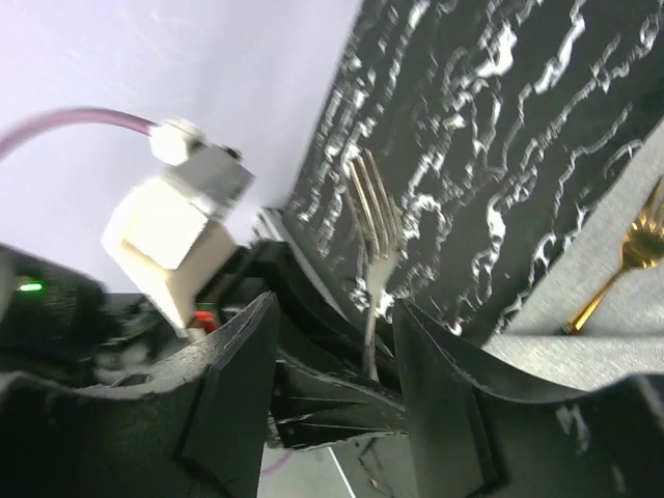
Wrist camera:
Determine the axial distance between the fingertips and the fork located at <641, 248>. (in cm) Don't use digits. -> seven centimetres
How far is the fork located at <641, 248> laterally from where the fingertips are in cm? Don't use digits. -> right by eighteen centimetres
